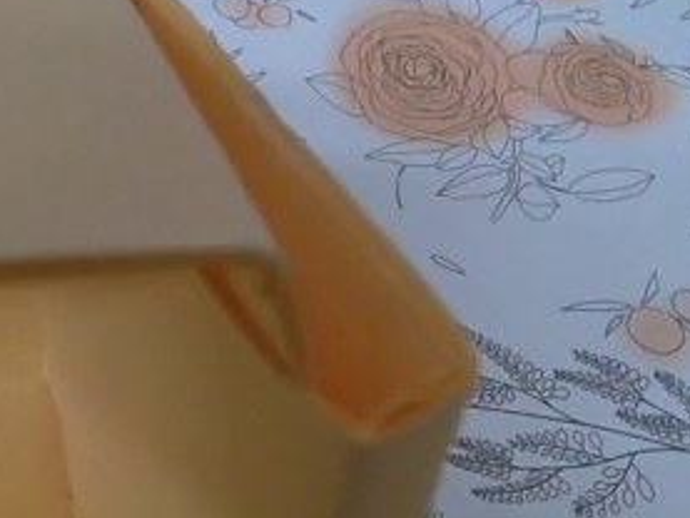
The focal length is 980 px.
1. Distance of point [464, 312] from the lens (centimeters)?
It's roughly 19.8 cm from the lens.
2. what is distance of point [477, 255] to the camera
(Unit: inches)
Its depth is about 8.2 in.
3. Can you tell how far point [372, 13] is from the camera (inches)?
The camera is 9.5 in from point [372, 13].
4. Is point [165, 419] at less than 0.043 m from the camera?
No.
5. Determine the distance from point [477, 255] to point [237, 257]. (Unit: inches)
roughly 6.1 in
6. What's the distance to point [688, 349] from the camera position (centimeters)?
20.5 cm from the camera.
